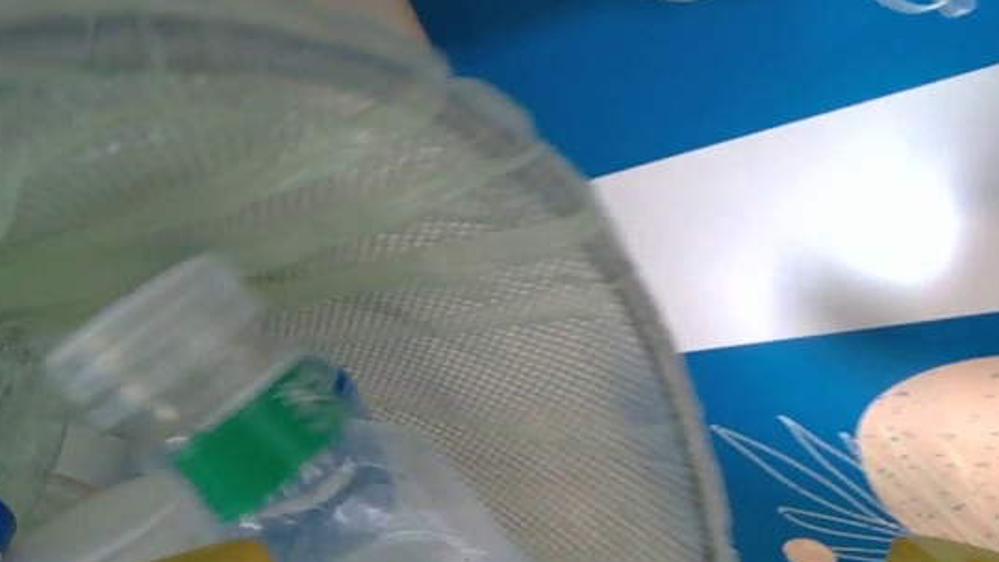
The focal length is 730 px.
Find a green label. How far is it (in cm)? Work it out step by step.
Position in the image: (238, 462)
Edges: (245, 406), (294, 476)
Span in the image = √((294 − 245)² + (476 − 406)²) = 85 px
True span ≈ 1.7 cm
Distance from the camera = focal length × true span / span in the image = 730 × 1.7 / 85 = 14.6 cm
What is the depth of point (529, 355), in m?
0.218
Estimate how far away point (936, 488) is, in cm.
43.5
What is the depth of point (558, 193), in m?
0.176
